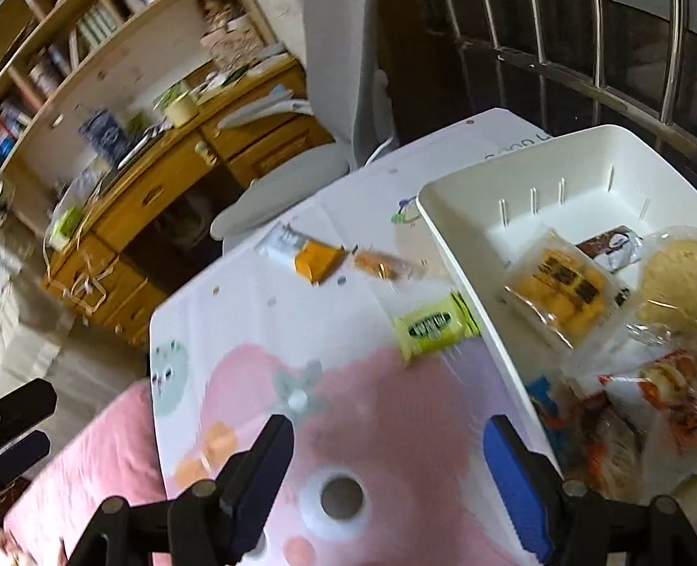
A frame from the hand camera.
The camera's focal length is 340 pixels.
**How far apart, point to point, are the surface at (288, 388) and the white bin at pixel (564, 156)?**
about 36.5 cm

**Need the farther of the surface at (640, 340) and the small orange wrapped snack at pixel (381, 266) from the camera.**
the small orange wrapped snack at pixel (381, 266)

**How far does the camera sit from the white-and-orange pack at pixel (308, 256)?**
about 39.1 cm

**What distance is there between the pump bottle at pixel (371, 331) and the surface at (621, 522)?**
No pump bottle in view, so I can't say.

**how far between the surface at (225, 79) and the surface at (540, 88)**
about 105.8 cm

